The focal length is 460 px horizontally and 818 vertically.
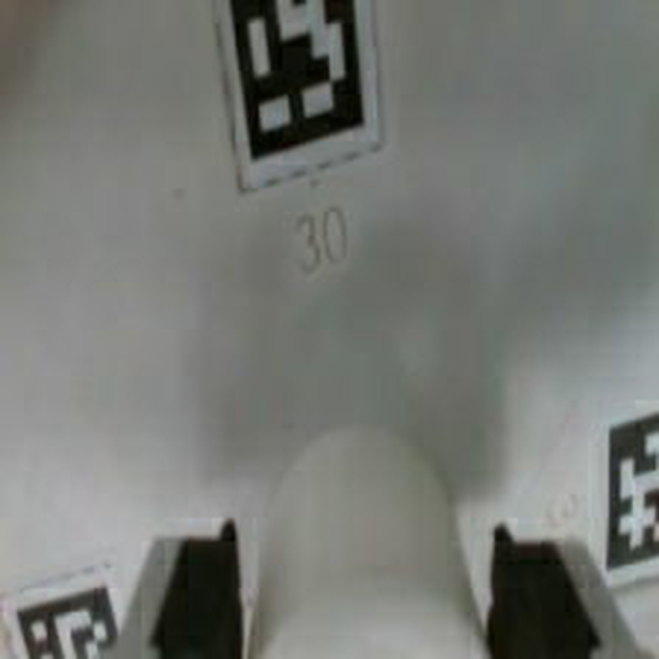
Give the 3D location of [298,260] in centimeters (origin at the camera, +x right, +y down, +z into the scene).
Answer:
(-0.7, -0.7, 8.8)

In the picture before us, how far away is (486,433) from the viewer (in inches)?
3.71

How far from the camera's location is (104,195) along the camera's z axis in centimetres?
8.3

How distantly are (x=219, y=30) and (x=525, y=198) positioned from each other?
57mm

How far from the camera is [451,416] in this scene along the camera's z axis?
0.311 feet

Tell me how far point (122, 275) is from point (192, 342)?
14 mm

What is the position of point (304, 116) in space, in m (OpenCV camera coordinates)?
(-0.005, -0.021, 0.082)

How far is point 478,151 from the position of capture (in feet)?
0.27

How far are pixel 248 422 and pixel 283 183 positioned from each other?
1.07 inches

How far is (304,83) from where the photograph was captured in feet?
0.27

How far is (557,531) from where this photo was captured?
0.286 ft

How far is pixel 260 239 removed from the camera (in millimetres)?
87

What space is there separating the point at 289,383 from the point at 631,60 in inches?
2.77

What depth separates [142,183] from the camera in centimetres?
8.4

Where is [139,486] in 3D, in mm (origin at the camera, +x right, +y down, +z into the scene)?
(-34, 16, 81)

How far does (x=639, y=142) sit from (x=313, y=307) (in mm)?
62

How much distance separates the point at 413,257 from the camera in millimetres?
88

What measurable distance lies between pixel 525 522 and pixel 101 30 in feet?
0.29
